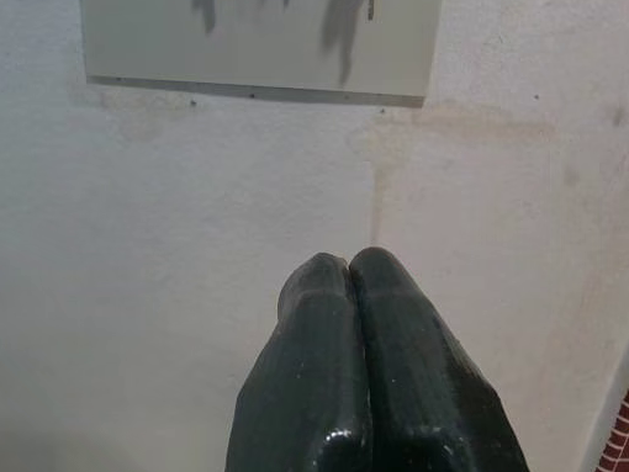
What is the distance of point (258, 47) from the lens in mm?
426

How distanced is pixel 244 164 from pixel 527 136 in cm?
26.3

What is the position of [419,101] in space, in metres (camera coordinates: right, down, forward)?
(0.093, -0.119, 0.448)

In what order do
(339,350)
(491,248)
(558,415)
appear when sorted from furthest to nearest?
(558,415)
(491,248)
(339,350)

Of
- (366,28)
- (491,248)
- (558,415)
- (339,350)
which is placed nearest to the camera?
(339,350)

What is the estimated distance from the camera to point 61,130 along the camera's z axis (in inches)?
18.17

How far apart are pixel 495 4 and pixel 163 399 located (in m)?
0.54

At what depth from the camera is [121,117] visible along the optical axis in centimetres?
45.6

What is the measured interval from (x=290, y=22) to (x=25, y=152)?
0.28 metres

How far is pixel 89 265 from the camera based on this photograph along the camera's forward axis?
52.1 cm

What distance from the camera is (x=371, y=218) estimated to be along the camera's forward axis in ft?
1.62

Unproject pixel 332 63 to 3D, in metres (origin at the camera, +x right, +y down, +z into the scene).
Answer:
(0.015, -0.147, 0.431)

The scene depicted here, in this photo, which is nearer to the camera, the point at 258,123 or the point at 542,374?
the point at 258,123

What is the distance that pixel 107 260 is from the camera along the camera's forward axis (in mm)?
519

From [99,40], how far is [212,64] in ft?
0.33

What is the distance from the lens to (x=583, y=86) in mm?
449

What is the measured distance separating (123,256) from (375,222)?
262 mm

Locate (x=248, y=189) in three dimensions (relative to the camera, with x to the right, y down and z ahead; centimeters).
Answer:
(-6.4, -4.5, 48.4)

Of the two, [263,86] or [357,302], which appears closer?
[357,302]

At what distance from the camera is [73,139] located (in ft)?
1.53

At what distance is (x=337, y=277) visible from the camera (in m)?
0.08

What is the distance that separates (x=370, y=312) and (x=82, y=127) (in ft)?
1.51

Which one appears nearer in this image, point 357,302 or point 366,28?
point 357,302
